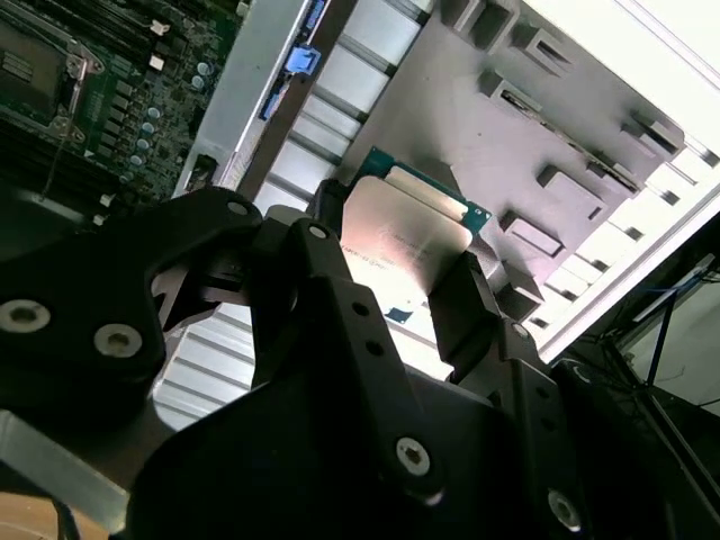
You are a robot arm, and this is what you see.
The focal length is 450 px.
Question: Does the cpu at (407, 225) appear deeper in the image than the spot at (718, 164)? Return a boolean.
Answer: False

